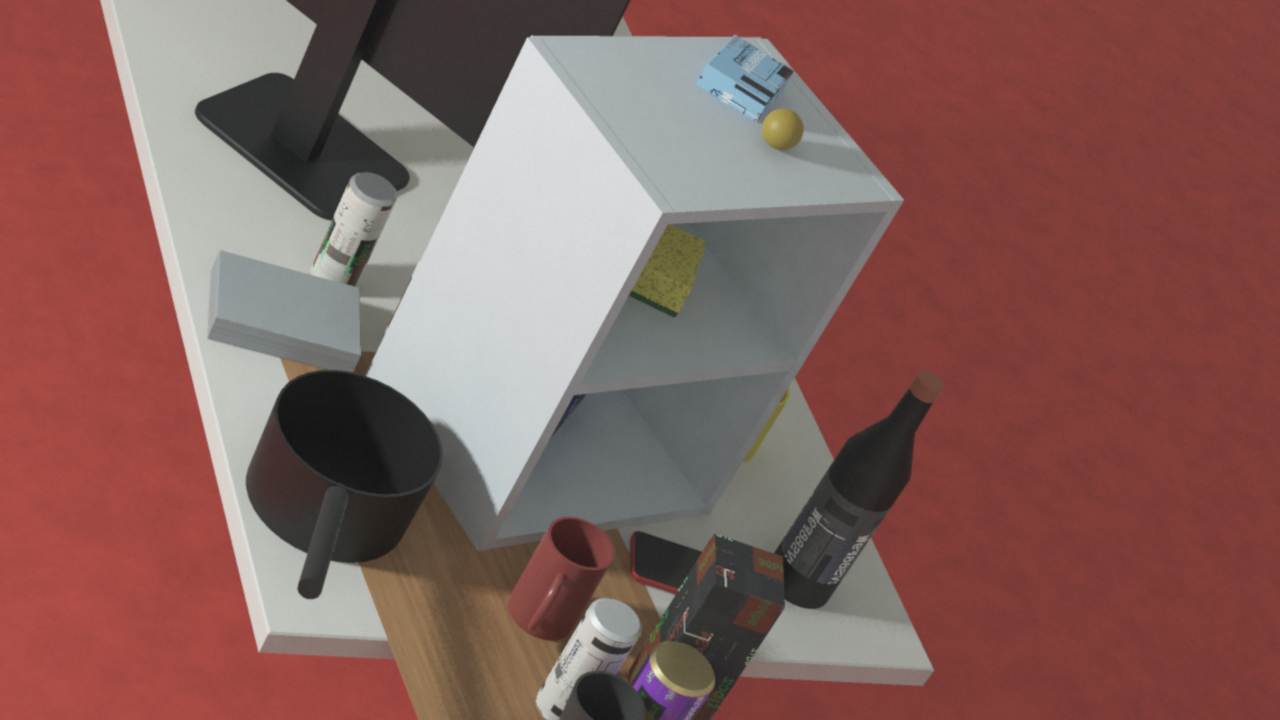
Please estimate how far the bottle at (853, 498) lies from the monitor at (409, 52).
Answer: 70 cm.
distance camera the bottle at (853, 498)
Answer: 251 cm.
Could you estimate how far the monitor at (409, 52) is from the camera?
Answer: 271 cm.
